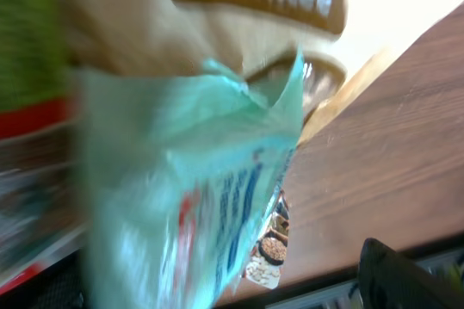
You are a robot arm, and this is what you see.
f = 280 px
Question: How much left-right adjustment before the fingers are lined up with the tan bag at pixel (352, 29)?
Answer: 0.059 metres right

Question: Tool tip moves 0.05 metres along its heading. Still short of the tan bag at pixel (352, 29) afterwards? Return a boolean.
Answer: True

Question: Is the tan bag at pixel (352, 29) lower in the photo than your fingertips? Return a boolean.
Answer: False

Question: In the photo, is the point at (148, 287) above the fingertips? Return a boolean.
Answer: False

